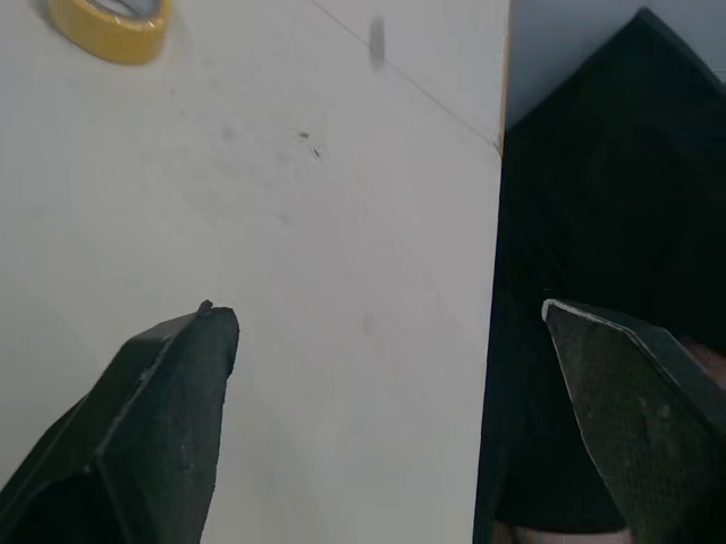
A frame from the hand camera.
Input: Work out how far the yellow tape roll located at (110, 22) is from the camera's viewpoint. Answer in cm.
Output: The camera is 17.7 centimetres from the yellow tape roll located at (110, 22).
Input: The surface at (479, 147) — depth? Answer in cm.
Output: Somewhere near 34.8 centimetres.
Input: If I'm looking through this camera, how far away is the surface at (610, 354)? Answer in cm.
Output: Roughly 7.7 centimetres.
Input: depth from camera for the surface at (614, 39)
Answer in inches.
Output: It's roughly 22.4 inches from the lens.
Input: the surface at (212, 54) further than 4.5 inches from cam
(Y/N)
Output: Y.
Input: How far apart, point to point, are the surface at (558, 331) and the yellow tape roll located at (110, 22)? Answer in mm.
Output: My estimate is 200 millimetres.
